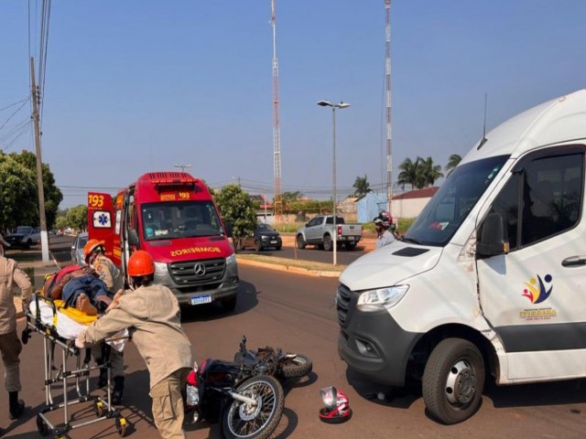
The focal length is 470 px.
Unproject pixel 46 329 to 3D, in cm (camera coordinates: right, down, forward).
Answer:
(-230, 103, 434)

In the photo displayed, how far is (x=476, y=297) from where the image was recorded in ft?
13.9

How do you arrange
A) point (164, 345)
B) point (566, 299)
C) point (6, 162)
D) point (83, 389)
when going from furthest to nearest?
1. point (6, 162)
2. point (83, 389)
3. point (566, 299)
4. point (164, 345)

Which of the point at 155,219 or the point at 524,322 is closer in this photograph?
the point at 524,322

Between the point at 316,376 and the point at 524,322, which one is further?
the point at 316,376

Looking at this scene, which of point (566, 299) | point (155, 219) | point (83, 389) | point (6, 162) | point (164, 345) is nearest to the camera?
point (164, 345)

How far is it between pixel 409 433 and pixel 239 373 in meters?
1.62

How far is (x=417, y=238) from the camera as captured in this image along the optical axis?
5074 millimetres

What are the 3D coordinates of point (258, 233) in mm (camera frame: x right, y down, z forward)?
(-2117, 875, 28734)

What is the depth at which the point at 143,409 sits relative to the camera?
4.98 meters

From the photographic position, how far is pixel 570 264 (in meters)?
4.31

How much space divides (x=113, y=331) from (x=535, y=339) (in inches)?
145

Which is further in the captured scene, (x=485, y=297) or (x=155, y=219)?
(x=155, y=219)

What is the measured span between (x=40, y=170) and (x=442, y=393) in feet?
77.2

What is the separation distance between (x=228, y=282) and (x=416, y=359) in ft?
17.1

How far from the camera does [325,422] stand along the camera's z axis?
445 cm

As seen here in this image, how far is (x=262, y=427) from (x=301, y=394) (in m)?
1.31

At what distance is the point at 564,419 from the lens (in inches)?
169

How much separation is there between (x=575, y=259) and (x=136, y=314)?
3.91 metres

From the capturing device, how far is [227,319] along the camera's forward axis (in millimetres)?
9070

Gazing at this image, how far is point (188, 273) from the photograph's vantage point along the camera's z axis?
867 centimetres

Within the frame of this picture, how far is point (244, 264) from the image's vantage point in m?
19.8

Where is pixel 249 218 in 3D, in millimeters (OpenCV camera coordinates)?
(-2553, -81, 27359)
